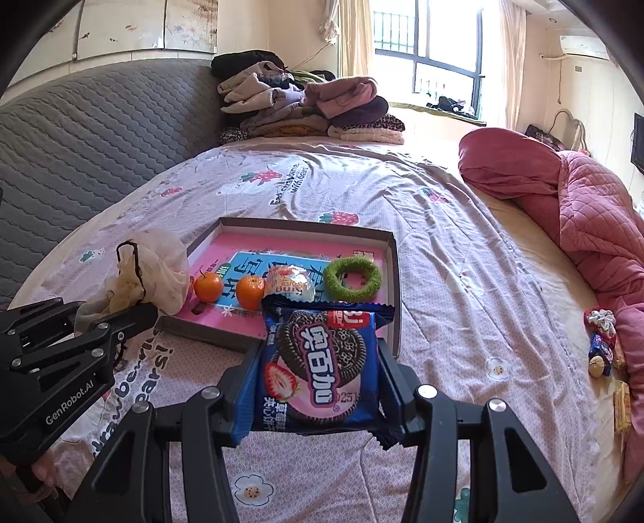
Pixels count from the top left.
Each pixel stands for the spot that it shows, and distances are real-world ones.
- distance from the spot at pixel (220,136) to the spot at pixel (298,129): 45.2 cm
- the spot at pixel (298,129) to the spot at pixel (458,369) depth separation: 86.0 cm
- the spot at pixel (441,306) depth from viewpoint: 29.0 cm
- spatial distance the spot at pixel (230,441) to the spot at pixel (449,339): 25.7 cm
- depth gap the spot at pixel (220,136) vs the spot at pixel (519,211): 57.9 cm
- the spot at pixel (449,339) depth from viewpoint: 24.9 cm
